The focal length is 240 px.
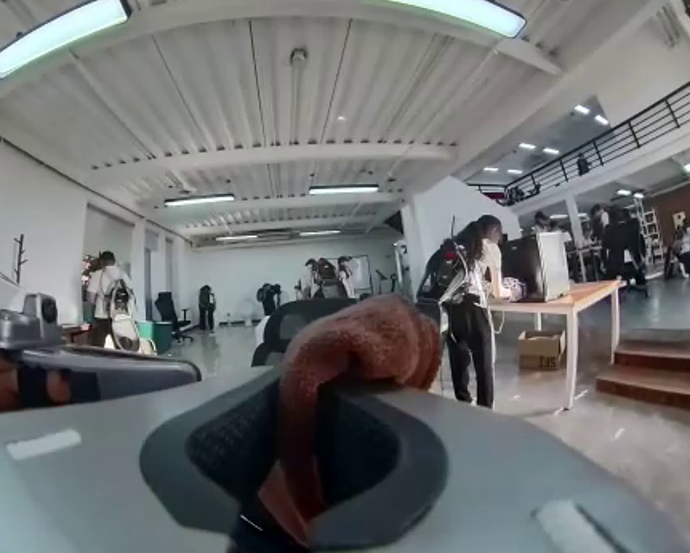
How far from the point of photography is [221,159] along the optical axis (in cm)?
264.4

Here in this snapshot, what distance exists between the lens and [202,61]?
1.302 metres

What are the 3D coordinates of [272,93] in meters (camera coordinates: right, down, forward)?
(-0.658, -1.785, 1.896)

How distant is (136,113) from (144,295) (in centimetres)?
405.8

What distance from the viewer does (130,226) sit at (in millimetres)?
3798

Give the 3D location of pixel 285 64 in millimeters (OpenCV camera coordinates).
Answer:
(-452, -1814, 1576)

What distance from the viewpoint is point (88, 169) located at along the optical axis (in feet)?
6.828

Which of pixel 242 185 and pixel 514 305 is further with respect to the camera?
pixel 242 185

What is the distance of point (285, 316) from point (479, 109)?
11.181ft

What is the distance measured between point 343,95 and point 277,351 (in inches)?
98.80

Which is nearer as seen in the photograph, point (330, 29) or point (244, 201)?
point (330, 29)

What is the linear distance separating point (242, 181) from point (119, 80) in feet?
8.395

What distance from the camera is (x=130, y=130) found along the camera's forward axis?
1.762 meters

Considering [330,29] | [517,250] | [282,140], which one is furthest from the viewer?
[282,140]

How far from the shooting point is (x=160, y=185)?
3.132 meters

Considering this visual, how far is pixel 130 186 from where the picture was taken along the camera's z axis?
2.911 meters

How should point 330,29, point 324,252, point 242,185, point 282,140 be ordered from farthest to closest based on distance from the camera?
point 324,252 → point 242,185 → point 282,140 → point 330,29

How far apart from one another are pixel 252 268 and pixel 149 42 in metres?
4.747

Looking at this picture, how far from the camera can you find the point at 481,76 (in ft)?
6.289

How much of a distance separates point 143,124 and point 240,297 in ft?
13.495

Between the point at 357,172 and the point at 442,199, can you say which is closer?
the point at 357,172

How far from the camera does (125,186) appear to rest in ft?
9.365

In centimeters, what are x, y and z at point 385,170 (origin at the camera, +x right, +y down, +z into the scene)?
(75.5, -186.8, 408.7)
